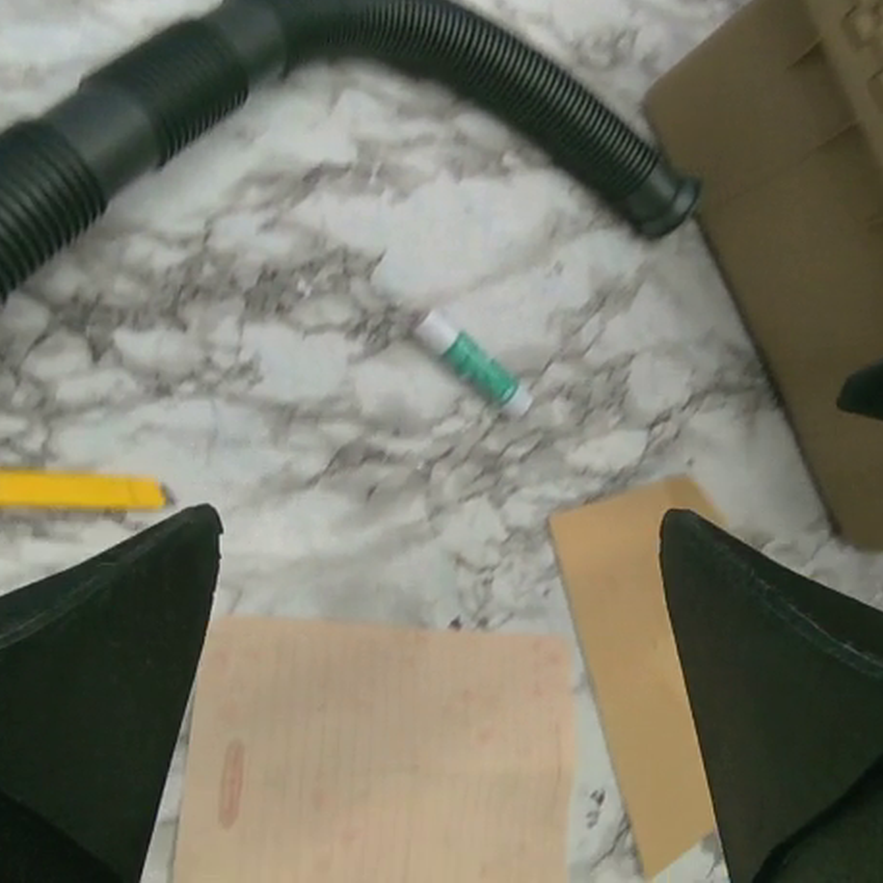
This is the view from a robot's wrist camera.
How much does the wrist need to advance for the fingertips to be even with the glue stick at 438,334? [mm] Leave out the unit.

229

left or right to line up w/ the glue stick at 438,334?

left

